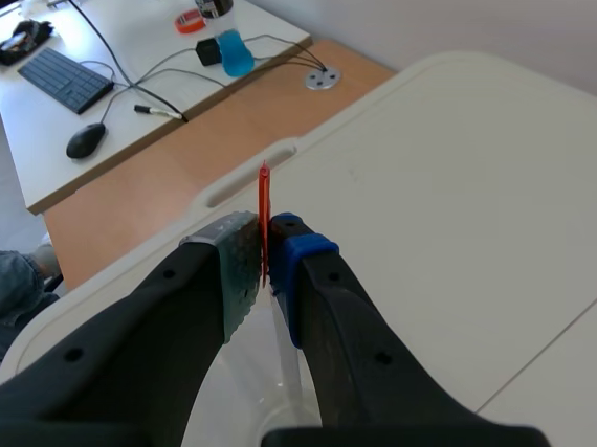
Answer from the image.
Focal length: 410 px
Distance of pixel (526, 389) relative to pixel (34, 89)? (in metres) Digits only.
Answer:
1.28
How far away from the viewer does pixel (294, 288) sit? (in metres) Digits only.
Answer:
0.10
Looking at this photo, what's the depth of pixel (176, 325)? (in metres) Digits only.
Answer:
0.08
How far away from the viewer does pixel (532, 416) sit? (in metres) Digits only.
Answer:
0.23
Is pixel (34, 89) nearer than 2 m to the camera or not? True or false?
Answer:
true
How far away does pixel (526, 389) sit from the point where this was shot? (in metres) Digits only.
Answer:
0.24
How far off is pixel (105, 52) from whoever took this picture? (in metres) Digits only.
Answer:
1.10
Can you measure pixel (456, 210) to pixel (532, 416)? (in metres) Digits only.
Answer:
0.15
